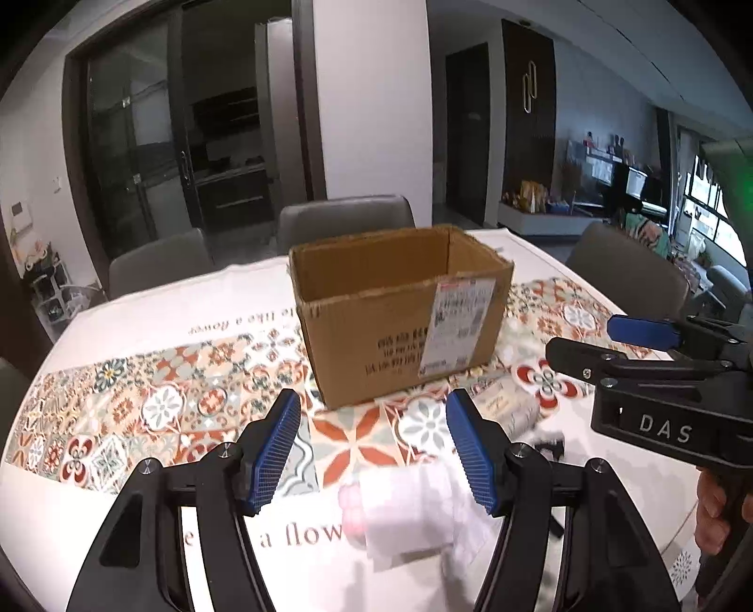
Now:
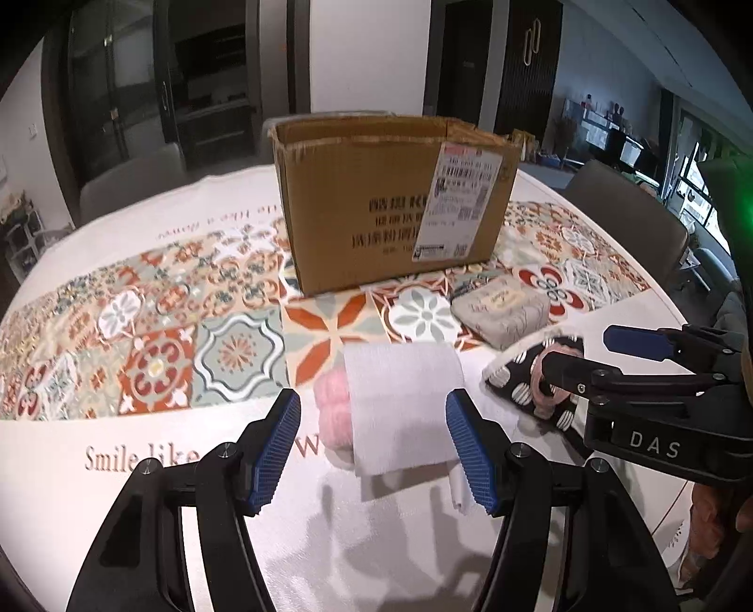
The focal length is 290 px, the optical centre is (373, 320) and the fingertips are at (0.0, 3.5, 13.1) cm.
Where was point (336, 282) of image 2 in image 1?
[354, 399]
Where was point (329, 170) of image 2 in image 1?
[342, 323]
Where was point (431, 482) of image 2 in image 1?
[438, 555]
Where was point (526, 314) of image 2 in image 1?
[515, 421]
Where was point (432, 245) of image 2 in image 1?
[435, 362]
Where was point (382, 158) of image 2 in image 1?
[386, 307]
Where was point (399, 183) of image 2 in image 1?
[402, 322]
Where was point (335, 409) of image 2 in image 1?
[354, 512]
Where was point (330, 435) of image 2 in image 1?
[350, 530]
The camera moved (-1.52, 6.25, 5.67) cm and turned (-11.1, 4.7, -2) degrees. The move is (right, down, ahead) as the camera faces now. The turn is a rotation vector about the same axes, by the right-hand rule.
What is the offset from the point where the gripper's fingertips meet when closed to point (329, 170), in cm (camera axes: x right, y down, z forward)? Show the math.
In image 1: (342, 323)
Lens distortion: too large to triangulate
Estimated depth ~ 19.4 cm
Right of the camera ~ -3.2 cm
Down from the camera ~ -11.2 cm
Offset = (right, down, depth) - fingertips = (-3.2, -11.2, 19.4) - (0.0, 3.5, 13.1) = (-3.2, -14.7, 6.3) cm
If I closed now, would that point be between the fingertips? no
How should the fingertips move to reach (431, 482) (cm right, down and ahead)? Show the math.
In image 1: (438, 555)
Lens distortion: too large to triangulate
Estimated depth ~ 17.2 cm
Right of the camera ~ 4.0 cm
Down from the camera ~ 11.0 cm
Offset = (right, down, depth) - fingertips = (4.0, 11.0, 17.2) - (0.0, 3.5, 13.1) = (4.0, 7.5, 4.1) cm
If I closed now, would that point be between the fingertips? no
